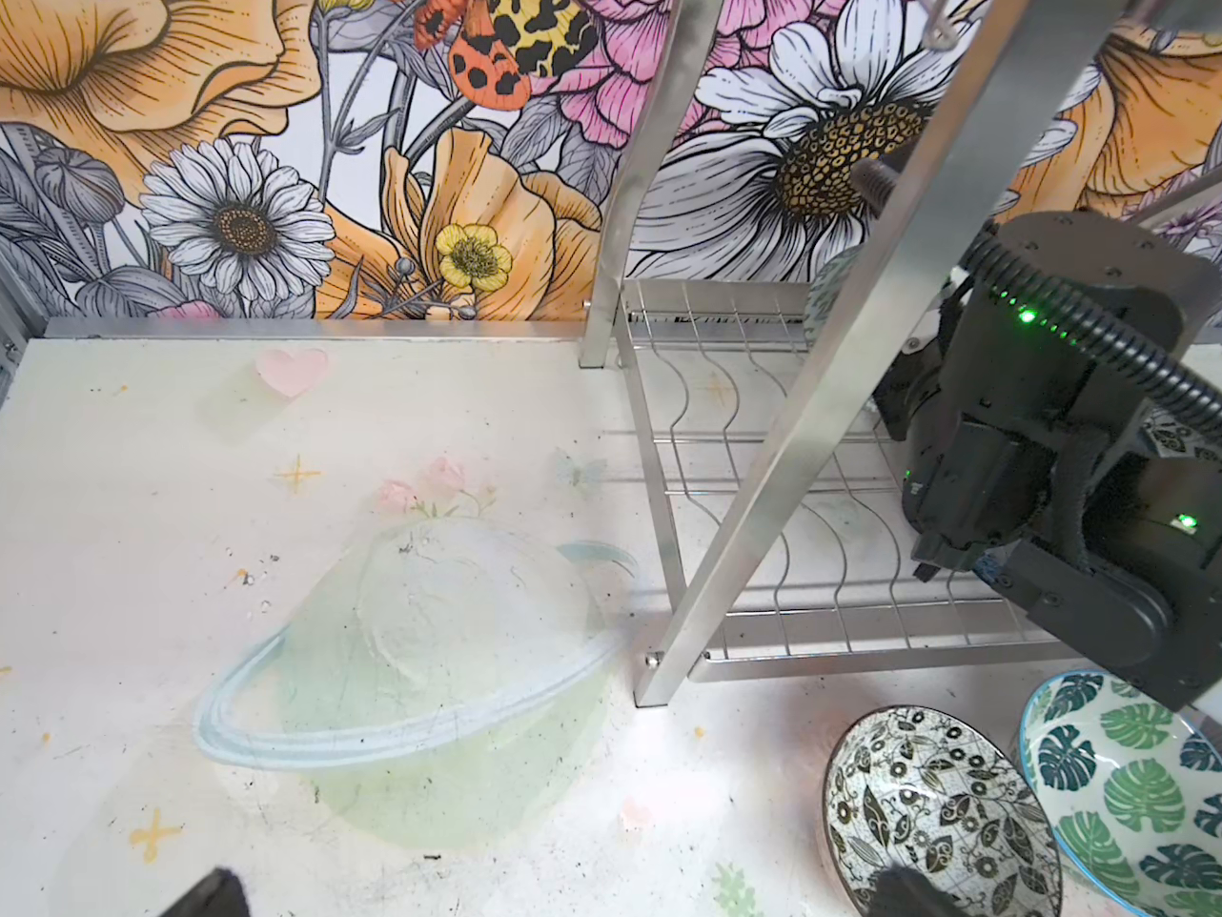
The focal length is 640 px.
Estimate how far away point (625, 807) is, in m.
0.357
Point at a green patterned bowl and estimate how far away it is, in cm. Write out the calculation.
Pixel: (1142, 798)
Endpoints: (1076, 865), (1203, 737)
Size in the image = √((1203 − 1076)² + (865 − 737)²) = 180 px
Real size ≈ 9.6 cm
Distance = focal length × real size / size in the image = 640 × 9.6 / 180 = 34.1 cm
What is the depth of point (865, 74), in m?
0.430
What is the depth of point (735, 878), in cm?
34.6
